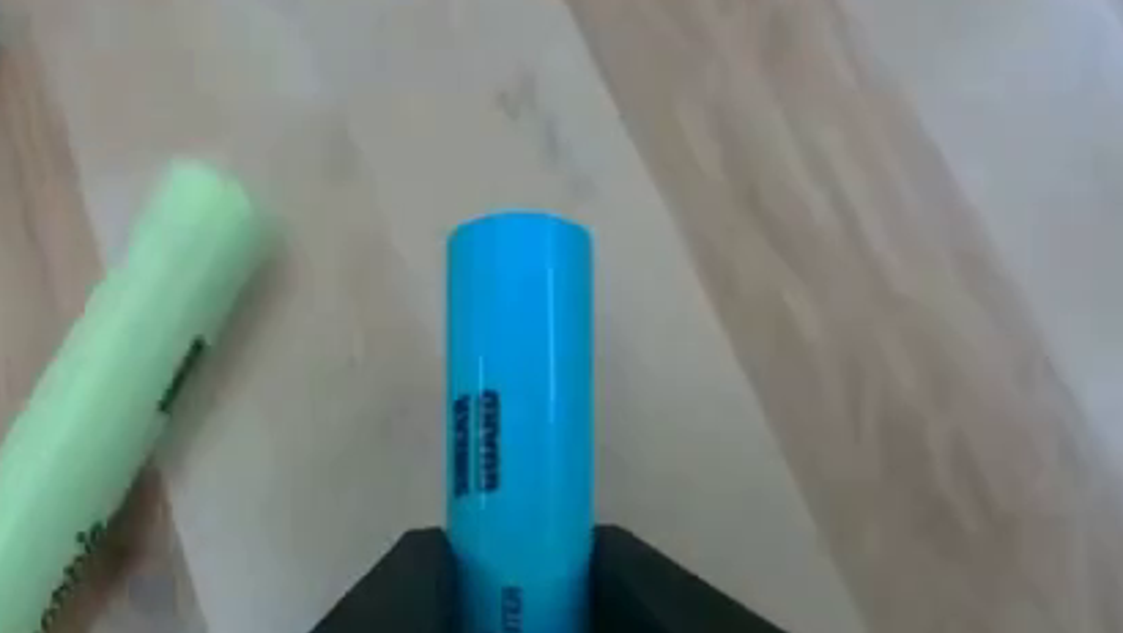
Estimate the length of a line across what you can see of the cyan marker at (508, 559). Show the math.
Actual span ≈ 1.5 cm
Endpoints: (456, 559), (590, 559)
Apparent span = 590 - 456 = 134 px
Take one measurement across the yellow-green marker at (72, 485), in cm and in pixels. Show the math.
Actual span ≈ 1.7 cm
Endpoints: (0, 443), (116, 511)
Apparent span = sqrt((116 - 0)^2 + (511 - 443)^2) = 134 px
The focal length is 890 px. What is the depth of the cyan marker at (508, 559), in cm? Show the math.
Distance from the camera = focal length * actual span / apparent span = 890 * 1.5 / 134 = 10.0 cm
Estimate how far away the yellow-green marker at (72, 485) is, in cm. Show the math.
Distance from the camera = focal length * actual span / apparent span = 890 * 1.7 / 134 = 11.3 cm
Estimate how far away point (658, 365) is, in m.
0.136
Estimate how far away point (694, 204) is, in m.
0.143
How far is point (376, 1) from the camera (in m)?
0.154
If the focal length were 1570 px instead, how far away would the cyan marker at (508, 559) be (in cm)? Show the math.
Distance from the camera = focal length * actual span / apparent span = 1570 * 1.5 / 134 = 17.6 cm
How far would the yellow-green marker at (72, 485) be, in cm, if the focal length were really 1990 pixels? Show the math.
Distance from the camera = focal length * actual span / apparent span = 1990 * 1.7 / 134 = 25.2 cm
